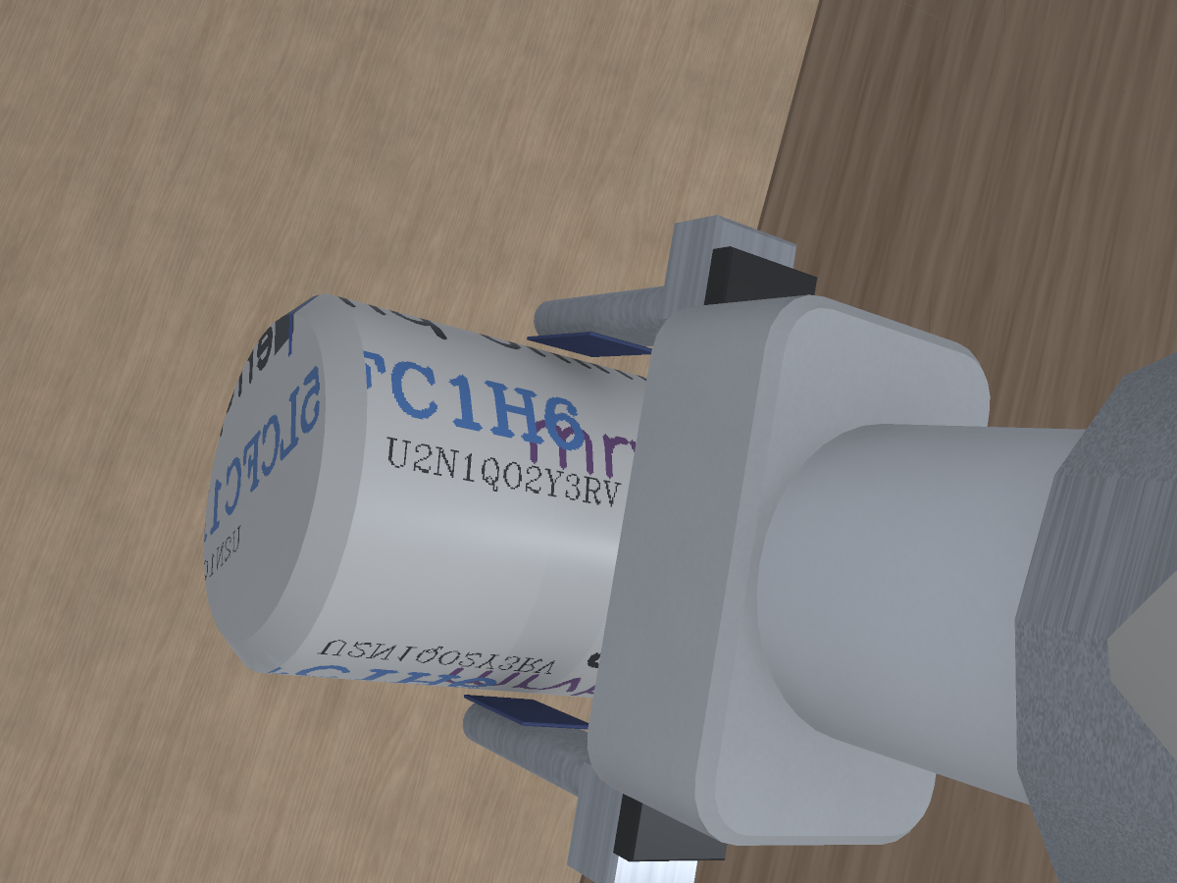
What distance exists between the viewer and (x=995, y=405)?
614 millimetres

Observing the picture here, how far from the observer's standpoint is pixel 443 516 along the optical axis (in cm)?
23.5

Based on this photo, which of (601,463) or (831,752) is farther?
(601,463)

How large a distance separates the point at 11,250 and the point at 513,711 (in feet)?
4.719

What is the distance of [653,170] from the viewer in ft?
4.802

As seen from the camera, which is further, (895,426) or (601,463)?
(601,463)

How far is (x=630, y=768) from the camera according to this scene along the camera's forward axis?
190mm

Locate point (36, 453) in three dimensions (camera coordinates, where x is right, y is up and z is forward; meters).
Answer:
(-0.661, -0.015, 1.417)

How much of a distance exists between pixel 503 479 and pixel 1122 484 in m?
0.142

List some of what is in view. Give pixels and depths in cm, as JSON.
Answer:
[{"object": "jar", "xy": [418, 504], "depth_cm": 23.2}]

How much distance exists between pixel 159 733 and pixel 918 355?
1.308 m

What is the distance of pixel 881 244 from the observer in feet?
2.087

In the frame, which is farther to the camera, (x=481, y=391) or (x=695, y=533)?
(x=481, y=391)

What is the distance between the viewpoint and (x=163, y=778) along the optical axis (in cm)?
132.6

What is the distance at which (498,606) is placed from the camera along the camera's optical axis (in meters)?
0.248

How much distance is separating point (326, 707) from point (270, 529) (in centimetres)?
115.0

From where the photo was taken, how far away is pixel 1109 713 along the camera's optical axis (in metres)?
0.116

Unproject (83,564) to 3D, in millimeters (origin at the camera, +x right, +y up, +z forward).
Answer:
(-590, -144, 1384)
